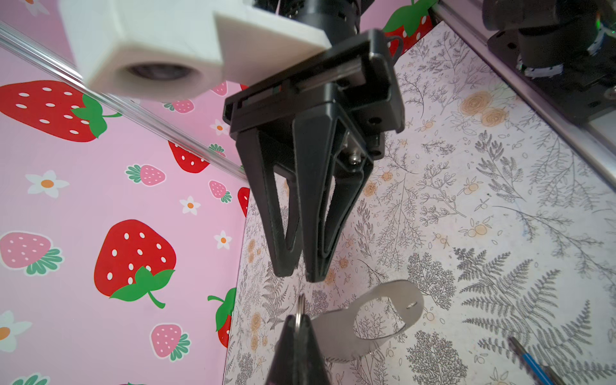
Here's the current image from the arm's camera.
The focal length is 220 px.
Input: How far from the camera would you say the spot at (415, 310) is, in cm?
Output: 28.8 centimeters
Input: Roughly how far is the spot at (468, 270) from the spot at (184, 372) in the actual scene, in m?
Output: 0.625 meters
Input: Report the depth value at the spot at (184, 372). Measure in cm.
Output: 51.7 centimeters
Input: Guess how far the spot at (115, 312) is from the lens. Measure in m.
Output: 0.476 meters
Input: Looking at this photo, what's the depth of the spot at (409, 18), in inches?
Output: 19.7 inches
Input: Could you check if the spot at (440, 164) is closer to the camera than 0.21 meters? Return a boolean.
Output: false
